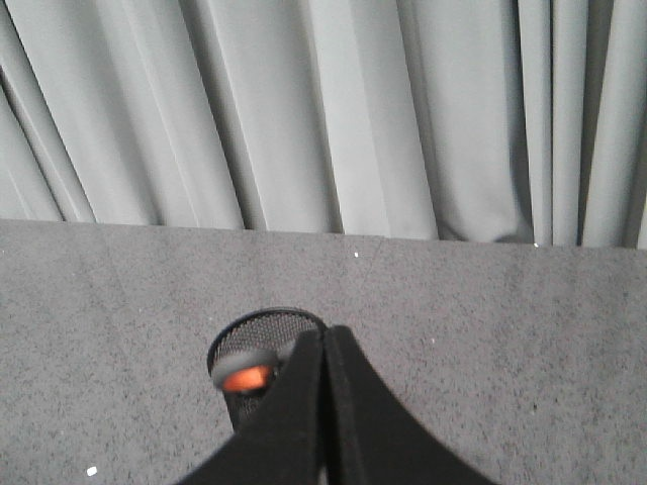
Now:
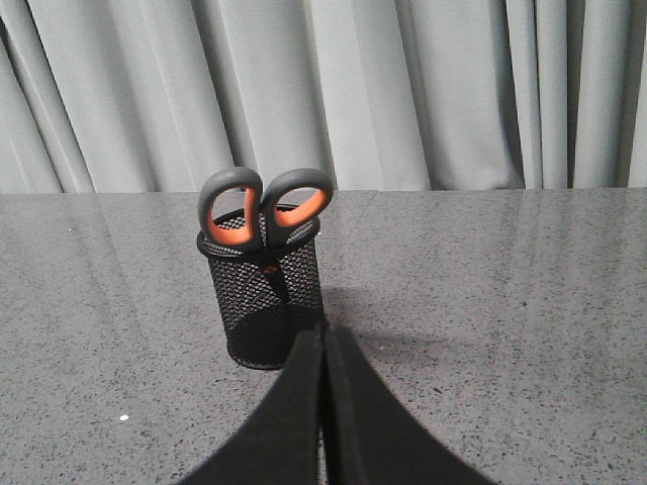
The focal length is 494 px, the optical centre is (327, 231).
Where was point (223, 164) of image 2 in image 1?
[227, 203]
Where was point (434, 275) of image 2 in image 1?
[444, 361]
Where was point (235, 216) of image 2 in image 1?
[246, 322]
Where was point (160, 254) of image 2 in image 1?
[166, 314]
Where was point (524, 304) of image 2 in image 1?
[535, 409]
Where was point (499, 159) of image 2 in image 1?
[508, 209]
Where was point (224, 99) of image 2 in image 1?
[228, 139]
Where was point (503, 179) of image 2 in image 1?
[512, 228]
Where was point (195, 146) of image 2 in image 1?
[199, 185]
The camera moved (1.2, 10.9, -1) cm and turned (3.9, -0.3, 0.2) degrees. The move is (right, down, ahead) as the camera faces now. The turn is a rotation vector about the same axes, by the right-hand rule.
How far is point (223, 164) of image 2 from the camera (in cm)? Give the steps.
Same point in image 1: (227, 203)
Lens distortion: small
Without the rotation = (227, 203) rotated by (-3.9, 0.3, -0.2) degrees = (230, 237)
Disparity in y = 237 - 164 = 73 px
Pixels from centre = 237 - 231 = 6 px
Depth = (focal length * move down - pixels from centre * move ahead) / disparity = (494 * 10.9 - 6 * (-1)) / 73 = (5384.6 - (-6)) / 73 = 5390.6 / 73 = 73.8 cm
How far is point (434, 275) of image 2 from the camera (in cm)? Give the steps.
Same point in image 1: (444, 361)
Lens distortion: small
Without the rotation = (444, 361) rotated by (-3.9, 0.3, -0.2) degrees = (450, 397)
Disparity in y = 397 - 275 = 122 px
Pixels from centre = 397 - 231 = 166 px
Depth = (focal length * move down - pixels from centre * move ahead) / disparity = (494 * 10.9 - 166 * (-1)) / 122 = (5384.6 - (-166)) / 122 = 5550.6 / 122 = 45.5 cm
